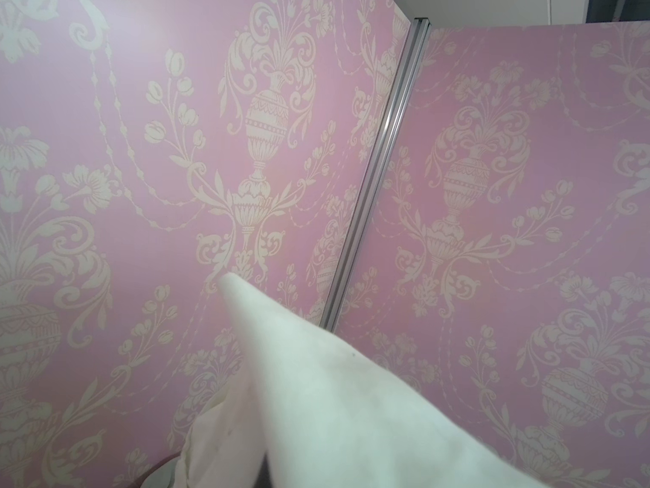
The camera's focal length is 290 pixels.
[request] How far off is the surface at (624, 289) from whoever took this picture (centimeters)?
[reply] 48.0 cm
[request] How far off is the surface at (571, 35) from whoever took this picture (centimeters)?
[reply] 49.3 cm
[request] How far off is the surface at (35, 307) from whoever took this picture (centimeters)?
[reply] 29.1 cm
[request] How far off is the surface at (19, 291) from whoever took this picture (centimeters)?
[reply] 27.6 cm
